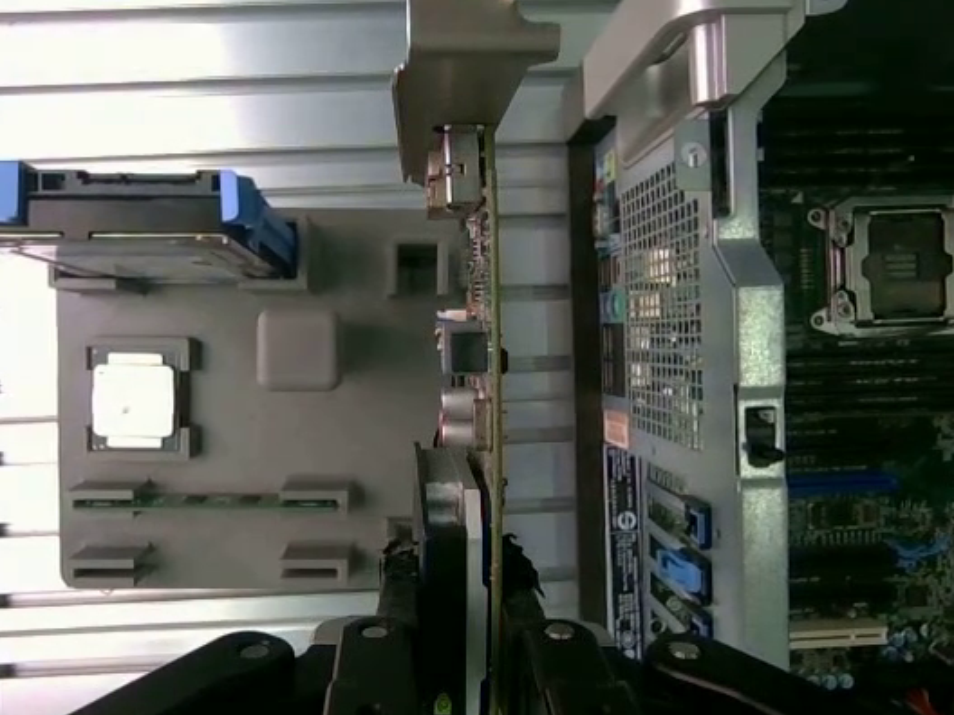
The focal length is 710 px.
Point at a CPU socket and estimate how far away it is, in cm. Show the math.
Location: (902, 269)
Opposite edges: (899, 196), (902, 334)
Span in the image = √((902 - 899)² + (334 - 196)²) = 138 px
Physical span ≈ 7.5 cm
Depth = focal length · physical span / span in the image = 710 · 7.5 / 138 = 38.6 cm
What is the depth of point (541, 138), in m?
0.395
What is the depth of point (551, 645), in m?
0.104
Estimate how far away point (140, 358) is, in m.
0.375
